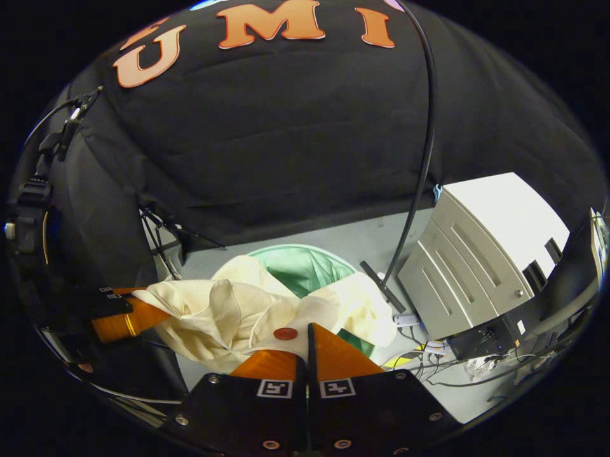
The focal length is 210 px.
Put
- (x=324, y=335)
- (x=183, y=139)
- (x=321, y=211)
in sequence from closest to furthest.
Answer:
(x=324, y=335)
(x=183, y=139)
(x=321, y=211)

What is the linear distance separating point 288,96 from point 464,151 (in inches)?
40.45

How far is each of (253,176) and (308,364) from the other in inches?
33.74

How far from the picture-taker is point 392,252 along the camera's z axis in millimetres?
973

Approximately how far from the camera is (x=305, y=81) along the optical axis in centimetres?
57.0

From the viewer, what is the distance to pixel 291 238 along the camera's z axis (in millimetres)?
1114

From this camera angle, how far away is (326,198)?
3.297 feet

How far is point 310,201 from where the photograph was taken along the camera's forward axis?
100.1cm

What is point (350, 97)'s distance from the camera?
0.64m

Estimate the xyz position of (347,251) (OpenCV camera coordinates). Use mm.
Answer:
(220, 130, 1018)

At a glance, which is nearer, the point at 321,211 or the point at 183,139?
the point at 183,139

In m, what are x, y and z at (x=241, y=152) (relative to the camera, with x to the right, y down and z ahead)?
(-0.258, -0.355, 0.746)

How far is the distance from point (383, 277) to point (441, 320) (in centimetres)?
38.4

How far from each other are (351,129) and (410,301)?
90.0cm

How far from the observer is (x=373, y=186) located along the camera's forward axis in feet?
3.25

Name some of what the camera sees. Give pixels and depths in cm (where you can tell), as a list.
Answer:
- small red round button (285, 333)
- thin black pole (425, 158): 40.2 cm
- white ribbed cabinet (478, 254)

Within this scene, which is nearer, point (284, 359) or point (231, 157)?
point (284, 359)

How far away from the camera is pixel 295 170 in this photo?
0.86 metres
